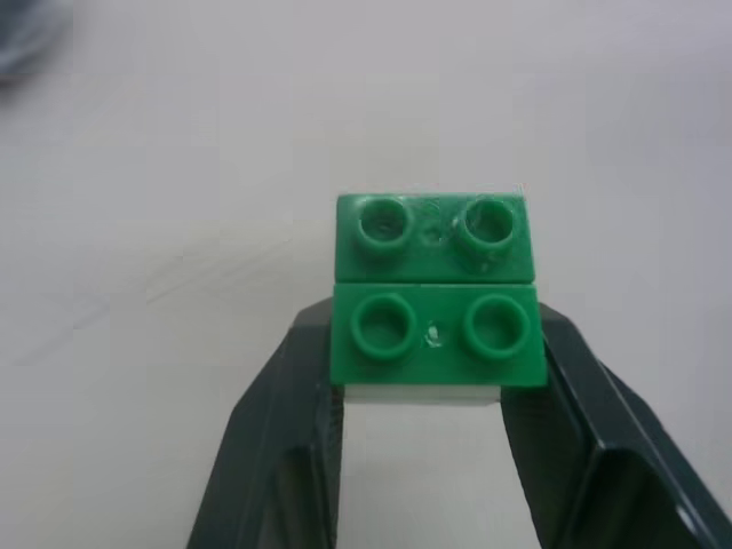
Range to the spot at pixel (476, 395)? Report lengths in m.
0.078 metres
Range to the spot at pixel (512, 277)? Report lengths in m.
0.073 metres
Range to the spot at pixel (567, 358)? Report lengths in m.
0.072 metres
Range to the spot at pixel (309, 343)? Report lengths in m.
0.076 metres
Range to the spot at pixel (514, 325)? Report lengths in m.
0.070 metres
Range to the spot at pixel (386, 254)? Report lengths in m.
0.073 metres
